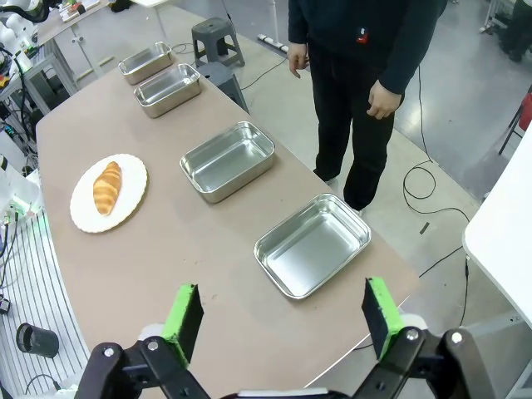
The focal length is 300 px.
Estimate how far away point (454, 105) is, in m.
1.92
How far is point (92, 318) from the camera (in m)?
0.51
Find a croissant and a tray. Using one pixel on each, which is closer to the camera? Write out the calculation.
Croissant: at (105, 188), depth ≈ 62.4 cm
Tray: at (313, 244), depth ≈ 55.3 cm
Comparison: 55.3 < 62.4
Closer to the camera: tray
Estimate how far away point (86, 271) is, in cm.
56.8
